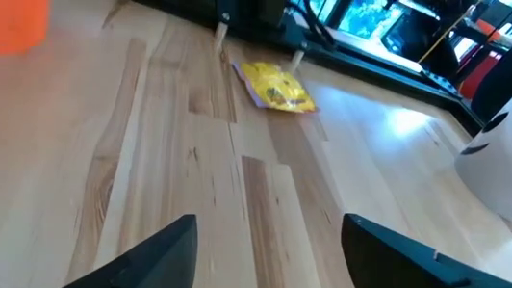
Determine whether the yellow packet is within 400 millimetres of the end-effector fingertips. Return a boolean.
True
